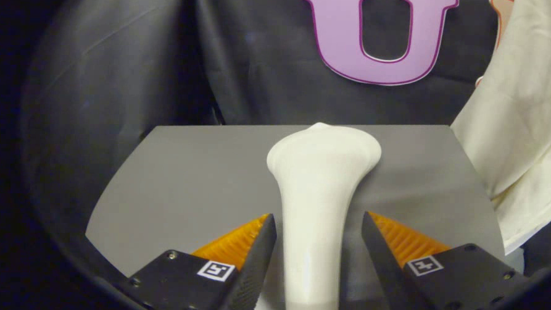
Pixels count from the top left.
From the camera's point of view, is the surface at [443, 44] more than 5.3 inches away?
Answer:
Yes
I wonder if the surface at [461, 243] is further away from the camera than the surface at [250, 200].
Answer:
No
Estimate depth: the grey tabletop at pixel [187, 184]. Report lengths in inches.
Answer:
About 8.9 inches
